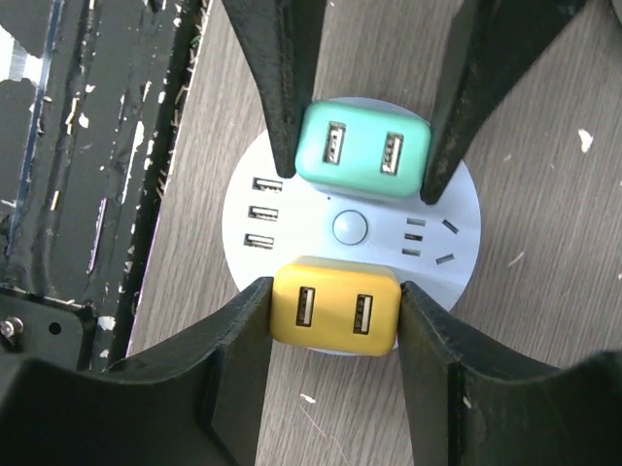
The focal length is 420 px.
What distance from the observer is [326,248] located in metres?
0.174

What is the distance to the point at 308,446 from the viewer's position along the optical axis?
213 mm

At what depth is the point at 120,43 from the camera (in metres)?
0.212

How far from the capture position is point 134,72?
0.696 ft

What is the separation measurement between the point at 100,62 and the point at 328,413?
20.7cm

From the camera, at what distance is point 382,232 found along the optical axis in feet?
0.554

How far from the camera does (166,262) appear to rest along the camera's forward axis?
21.6 centimetres

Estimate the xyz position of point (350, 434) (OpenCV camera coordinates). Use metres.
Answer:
(0.020, 0.102, 0.210)

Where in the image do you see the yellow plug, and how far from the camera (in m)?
[333,309], 0.128 m

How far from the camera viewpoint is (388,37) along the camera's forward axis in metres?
0.197

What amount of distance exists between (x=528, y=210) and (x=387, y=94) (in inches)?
3.43

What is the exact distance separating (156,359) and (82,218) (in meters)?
0.168

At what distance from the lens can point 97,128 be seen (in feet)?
0.708

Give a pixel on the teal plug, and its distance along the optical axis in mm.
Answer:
[362, 146], 126 mm

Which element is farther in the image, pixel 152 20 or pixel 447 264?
pixel 152 20

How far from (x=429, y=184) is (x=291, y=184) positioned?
0.064 m

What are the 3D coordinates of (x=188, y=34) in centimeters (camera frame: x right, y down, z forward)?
(-5.9, -9.7, 21.0)

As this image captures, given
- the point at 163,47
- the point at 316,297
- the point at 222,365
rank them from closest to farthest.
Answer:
the point at 222,365, the point at 316,297, the point at 163,47

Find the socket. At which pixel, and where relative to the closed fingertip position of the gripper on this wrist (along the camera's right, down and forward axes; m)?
(460, 233), offset (0.052, -0.020, 0.017)

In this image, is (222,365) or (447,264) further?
(447,264)
